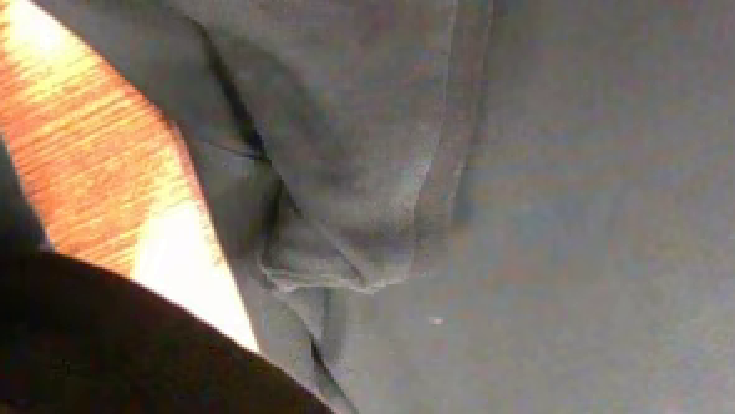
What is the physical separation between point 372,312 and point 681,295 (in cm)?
11.6

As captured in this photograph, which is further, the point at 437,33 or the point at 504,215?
the point at 504,215

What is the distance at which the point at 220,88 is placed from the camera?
22.7 cm

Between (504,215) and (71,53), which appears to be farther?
(504,215)

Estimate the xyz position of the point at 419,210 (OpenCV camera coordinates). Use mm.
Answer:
(15, 1, 250)

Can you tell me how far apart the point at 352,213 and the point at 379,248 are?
0.050 feet

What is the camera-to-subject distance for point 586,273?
0.301 m

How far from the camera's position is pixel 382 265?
0.805 feet

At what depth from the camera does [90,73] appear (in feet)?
0.751

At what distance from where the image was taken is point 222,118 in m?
0.232

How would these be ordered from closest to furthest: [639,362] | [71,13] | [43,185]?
[71,13] < [43,185] < [639,362]

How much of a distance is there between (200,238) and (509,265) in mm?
108

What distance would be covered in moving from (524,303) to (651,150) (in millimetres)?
67

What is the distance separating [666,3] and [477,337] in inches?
4.99

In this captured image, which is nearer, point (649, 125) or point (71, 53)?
point (71, 53)

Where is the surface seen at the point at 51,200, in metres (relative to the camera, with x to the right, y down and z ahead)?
(-0.100, -0.002, 0.243)

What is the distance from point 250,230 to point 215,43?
0.063 m

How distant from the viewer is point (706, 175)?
0.961 feet

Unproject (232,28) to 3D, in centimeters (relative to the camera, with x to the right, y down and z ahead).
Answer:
(-3.6, -4.7, 21.0)

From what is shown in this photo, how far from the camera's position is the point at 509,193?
27.8cm

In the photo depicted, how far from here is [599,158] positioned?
0.918 ft

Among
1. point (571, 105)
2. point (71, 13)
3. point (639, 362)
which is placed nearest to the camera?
point (71, 13)

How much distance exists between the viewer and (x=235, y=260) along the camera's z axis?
0.860 ft
